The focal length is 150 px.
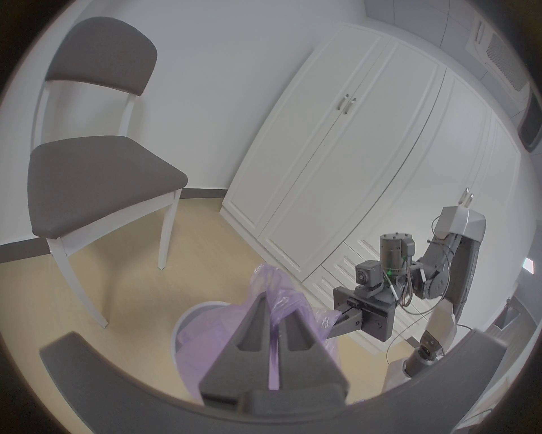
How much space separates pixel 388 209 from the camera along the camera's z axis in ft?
1.910

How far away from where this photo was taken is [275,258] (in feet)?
3.036

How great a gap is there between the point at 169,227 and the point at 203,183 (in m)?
0.728

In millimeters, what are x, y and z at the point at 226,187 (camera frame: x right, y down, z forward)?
(-408, -283, 1312)

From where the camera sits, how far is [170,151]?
703 millimetres

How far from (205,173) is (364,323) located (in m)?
1.173

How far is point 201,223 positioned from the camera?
91.7cm

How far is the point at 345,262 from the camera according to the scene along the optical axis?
2.315 feet

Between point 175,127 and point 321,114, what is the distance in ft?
2.630

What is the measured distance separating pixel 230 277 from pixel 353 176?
0.804 metres

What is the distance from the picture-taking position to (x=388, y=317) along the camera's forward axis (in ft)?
0.404

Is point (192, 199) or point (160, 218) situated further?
point (192, 199)

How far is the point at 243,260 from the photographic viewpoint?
87.2 centimetres

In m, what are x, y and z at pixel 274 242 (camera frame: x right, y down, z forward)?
(0.028, 0.149, 0.906)

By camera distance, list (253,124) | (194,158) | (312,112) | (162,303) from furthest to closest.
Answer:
(253,124), (194,158), (312,112), (162,303)

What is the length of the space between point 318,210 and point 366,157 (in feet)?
1.193

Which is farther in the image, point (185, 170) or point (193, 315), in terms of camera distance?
point (185, 170)

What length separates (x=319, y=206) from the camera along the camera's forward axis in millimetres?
749

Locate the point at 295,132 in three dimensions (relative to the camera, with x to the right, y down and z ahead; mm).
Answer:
(142, -488, 757)

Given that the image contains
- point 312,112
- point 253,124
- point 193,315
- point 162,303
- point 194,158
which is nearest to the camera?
point 193,315

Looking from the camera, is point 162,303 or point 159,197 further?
point 162,303

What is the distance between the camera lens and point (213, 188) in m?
1.200

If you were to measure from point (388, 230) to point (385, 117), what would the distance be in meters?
0.563
